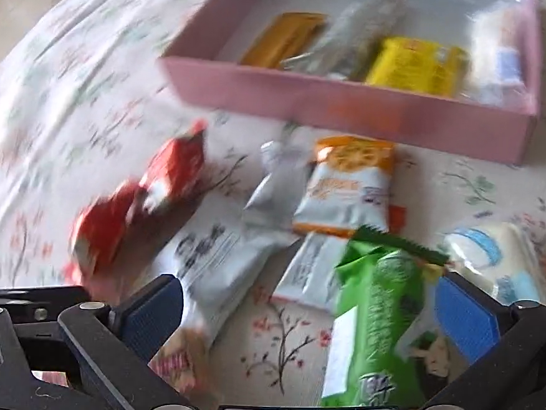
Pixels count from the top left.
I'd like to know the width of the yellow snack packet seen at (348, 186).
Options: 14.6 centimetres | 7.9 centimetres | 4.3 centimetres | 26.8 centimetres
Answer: 4.3 centimetres
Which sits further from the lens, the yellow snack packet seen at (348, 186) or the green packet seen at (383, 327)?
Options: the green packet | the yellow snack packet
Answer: the yellow snack packet
